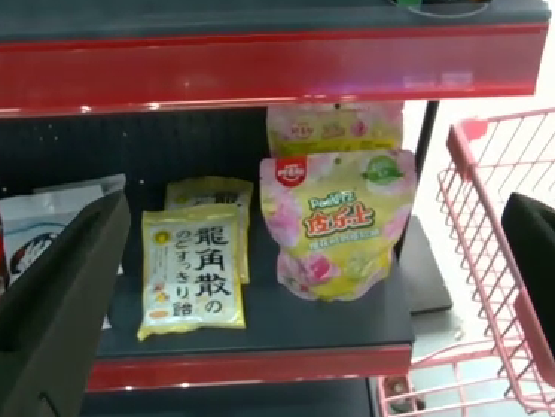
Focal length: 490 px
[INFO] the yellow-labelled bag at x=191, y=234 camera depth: 0.659 m.
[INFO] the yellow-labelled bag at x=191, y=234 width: 0.125 m.
